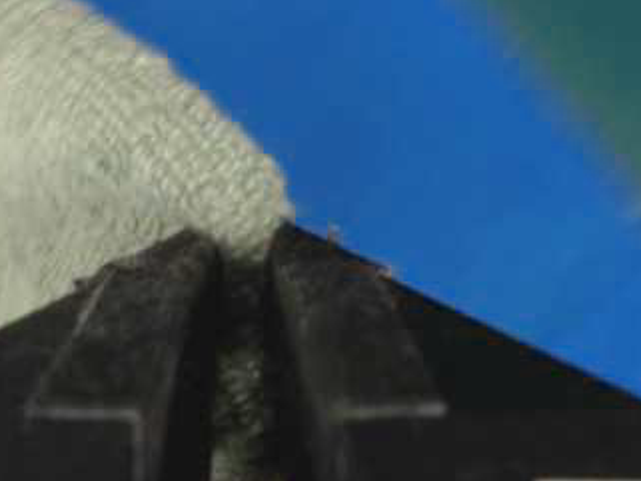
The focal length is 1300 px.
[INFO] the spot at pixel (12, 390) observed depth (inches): 3.7
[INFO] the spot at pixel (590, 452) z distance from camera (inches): 3.3
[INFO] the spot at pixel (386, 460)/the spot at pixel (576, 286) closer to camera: spot at pixel (386, 460)
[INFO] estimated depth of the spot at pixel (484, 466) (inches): 3.3
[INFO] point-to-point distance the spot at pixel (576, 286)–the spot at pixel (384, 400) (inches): 17.0
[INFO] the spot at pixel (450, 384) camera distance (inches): 3.8
